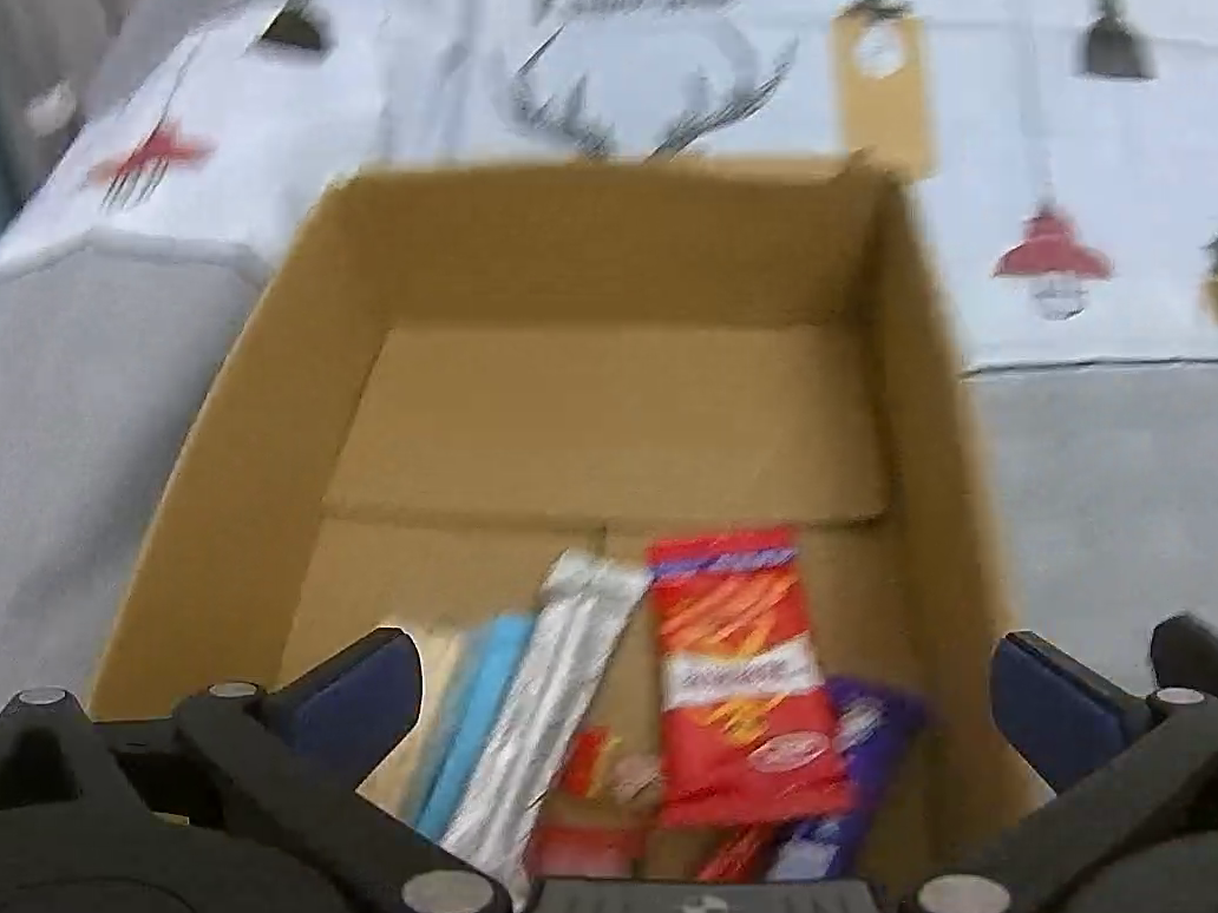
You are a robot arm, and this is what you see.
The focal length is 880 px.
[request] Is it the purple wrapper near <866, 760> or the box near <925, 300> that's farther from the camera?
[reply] the box
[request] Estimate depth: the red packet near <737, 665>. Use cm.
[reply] approx. 30.7 cm
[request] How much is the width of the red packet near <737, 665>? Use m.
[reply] approx. 0.057 m
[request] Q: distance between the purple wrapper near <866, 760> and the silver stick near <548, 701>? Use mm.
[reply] approx. 115 mm
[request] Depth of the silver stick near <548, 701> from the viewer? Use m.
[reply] approx. 0.303 m
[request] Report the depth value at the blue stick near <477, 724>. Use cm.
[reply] approx. 29.6 cm
